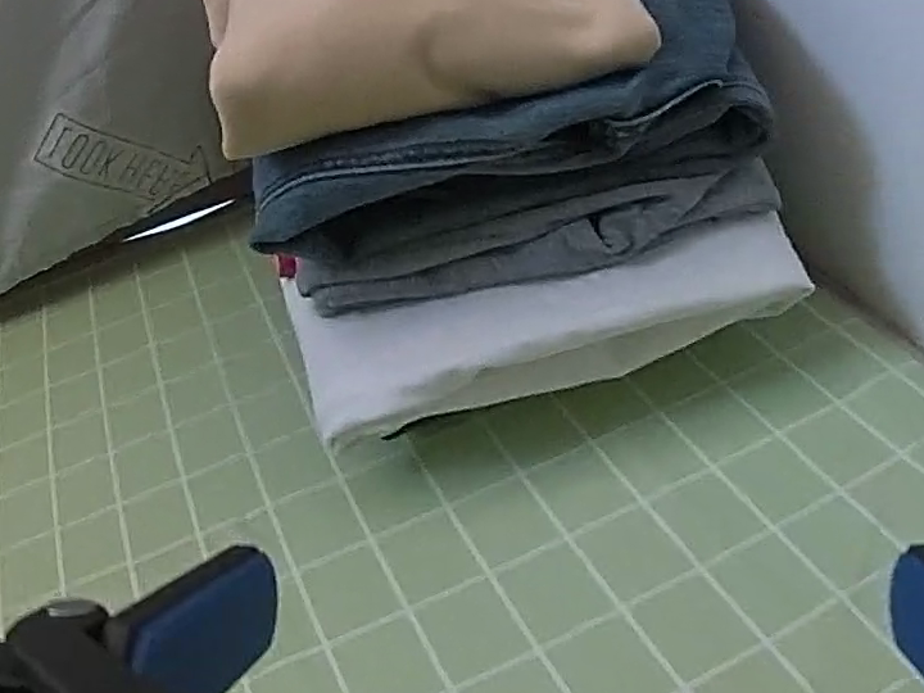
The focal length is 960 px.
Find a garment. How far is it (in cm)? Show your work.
Pixel: (389, 367)
Endpoints: (304, 364), (797, 259)
Span in pixels = sqrt((797 - 304)^2 + (364 - 259)^2) = 504 px
Physical span: about 23.0 cm
Distance = focal length * physical span / span in pixels = 960 * 23.0 / 504 = 43.8 cm
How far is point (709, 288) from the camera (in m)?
0.43
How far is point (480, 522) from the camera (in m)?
0.42
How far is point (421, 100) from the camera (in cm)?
38.4
